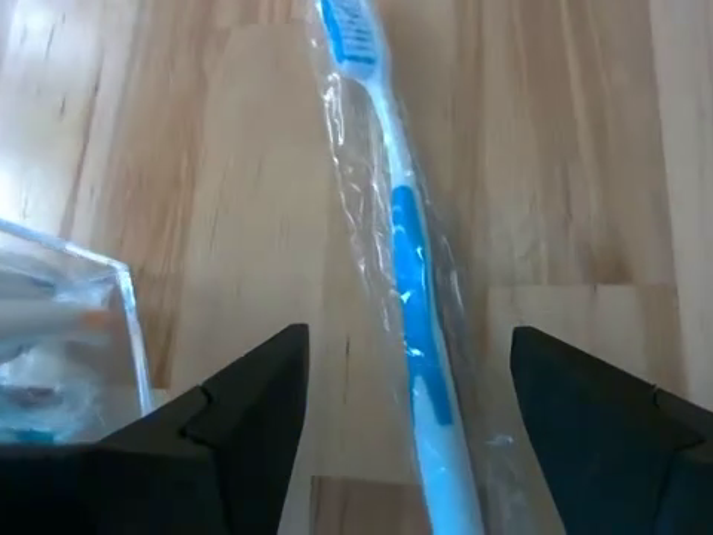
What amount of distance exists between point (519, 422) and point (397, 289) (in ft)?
0.133

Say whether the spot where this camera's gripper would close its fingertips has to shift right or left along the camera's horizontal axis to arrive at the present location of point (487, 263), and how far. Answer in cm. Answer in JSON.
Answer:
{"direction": "right", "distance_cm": 1.9}

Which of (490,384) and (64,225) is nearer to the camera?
(490,384)

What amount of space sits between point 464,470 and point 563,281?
48mm

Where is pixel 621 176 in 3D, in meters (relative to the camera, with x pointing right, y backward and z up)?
(0.063, -0.113, 0.022)

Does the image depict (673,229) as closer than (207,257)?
Yes

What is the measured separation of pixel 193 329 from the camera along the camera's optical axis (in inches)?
5.08

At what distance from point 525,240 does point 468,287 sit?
1.8 centimetres

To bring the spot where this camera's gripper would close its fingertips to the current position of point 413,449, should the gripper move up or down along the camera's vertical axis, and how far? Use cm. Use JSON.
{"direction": "down", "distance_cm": 2.2}

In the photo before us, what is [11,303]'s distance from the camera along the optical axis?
4.94 inches

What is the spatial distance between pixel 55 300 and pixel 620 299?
144mm

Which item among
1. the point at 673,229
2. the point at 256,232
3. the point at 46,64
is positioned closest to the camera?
the point at 673,229

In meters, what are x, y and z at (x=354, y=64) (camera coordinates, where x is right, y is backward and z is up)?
(-0.001, -0.124, 0.052)

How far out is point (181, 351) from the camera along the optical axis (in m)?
0.128

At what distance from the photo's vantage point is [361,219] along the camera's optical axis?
0.124 m

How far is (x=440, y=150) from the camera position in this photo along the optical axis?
12.4 centimetres

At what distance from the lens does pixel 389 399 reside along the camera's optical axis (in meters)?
0.114

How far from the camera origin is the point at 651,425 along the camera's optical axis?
62 millimetres

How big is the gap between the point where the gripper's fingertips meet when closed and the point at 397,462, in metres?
0.025

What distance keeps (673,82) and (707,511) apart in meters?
0.103

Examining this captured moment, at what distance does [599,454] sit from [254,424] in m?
0.052

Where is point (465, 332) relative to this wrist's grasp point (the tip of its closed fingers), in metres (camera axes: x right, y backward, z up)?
(0.014, -0.004, 0.005)

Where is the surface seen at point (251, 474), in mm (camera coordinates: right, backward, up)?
(-15, -70, -30)

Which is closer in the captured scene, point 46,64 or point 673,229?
point 673,229

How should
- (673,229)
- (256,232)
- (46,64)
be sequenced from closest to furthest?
(673,229), (256,232), (46,64)

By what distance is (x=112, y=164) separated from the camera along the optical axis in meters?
0.146

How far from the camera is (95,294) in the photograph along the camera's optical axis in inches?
5.33
